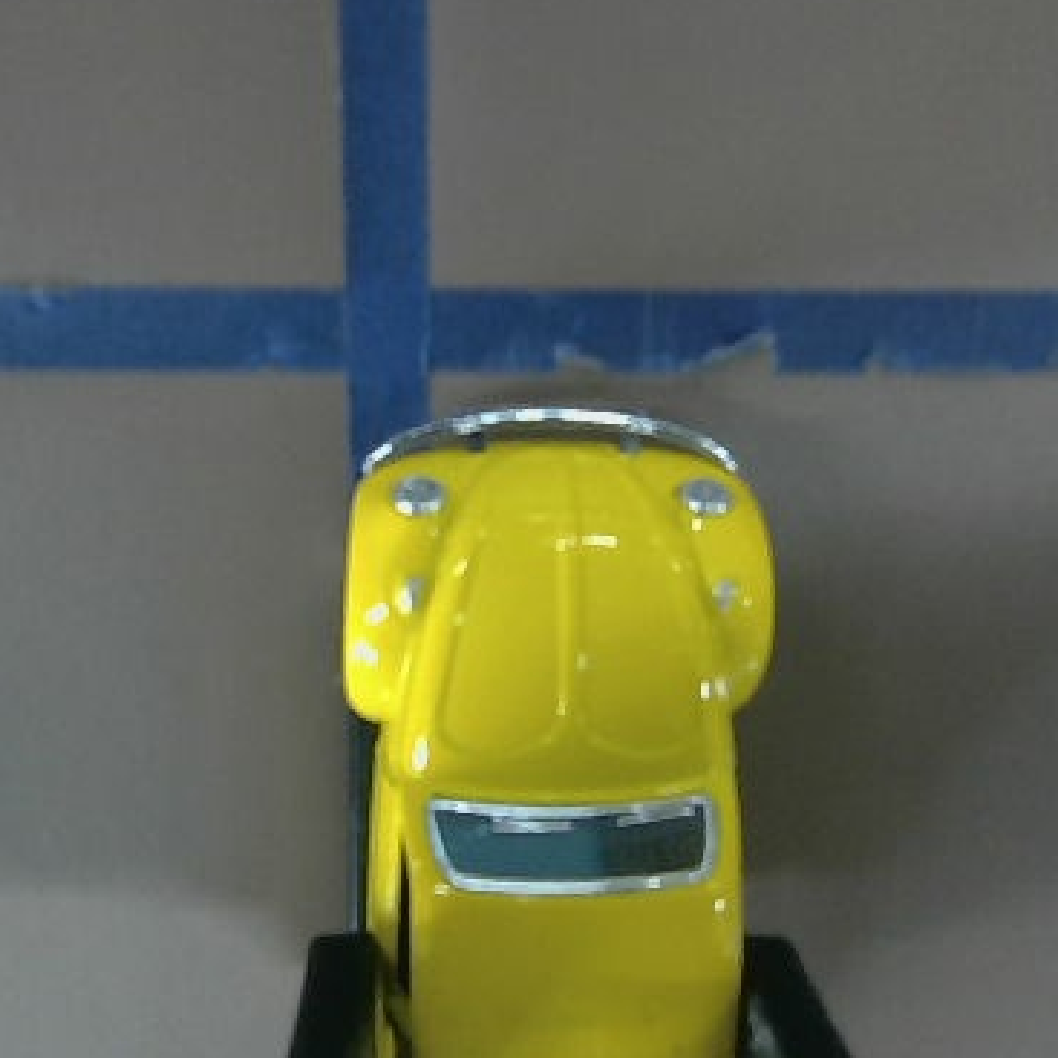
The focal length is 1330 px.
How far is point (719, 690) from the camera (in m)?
0.14
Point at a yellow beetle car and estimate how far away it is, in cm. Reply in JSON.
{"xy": [560, 578], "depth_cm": 13.4}
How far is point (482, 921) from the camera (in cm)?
13.1
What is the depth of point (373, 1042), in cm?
13.9
